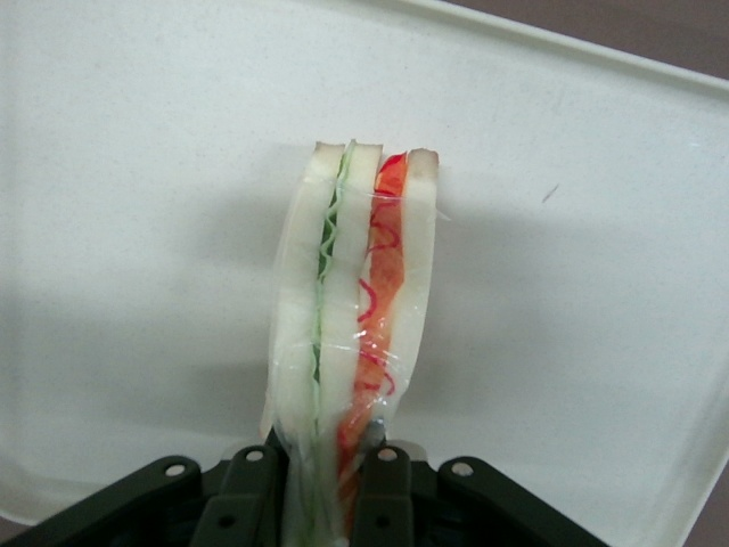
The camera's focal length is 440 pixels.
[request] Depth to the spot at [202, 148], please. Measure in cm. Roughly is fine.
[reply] Maybe 18 cm.
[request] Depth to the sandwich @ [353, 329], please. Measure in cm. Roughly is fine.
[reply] Maybe 12 cm.
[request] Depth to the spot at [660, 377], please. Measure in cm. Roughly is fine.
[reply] Maybe 22 cm.
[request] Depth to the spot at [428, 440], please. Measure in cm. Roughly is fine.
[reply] Maybe 23 cm.
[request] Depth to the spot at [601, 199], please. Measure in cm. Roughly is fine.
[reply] Maybe 20 cm.
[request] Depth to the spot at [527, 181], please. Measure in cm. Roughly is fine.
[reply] Maybe 19 cm.
